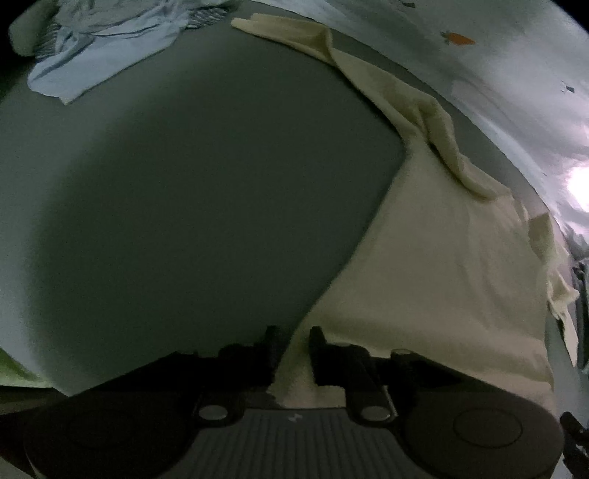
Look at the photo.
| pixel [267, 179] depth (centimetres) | 22.5 |
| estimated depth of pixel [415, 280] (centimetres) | 23.3 |
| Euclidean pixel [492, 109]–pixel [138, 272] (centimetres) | 71.2 |
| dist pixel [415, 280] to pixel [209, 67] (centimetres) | 32.8 |
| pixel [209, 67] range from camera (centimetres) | 25.4 |
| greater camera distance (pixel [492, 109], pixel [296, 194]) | pixel [492, 109] |
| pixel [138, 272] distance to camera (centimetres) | 16.9 |
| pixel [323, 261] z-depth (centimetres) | 21.5 |
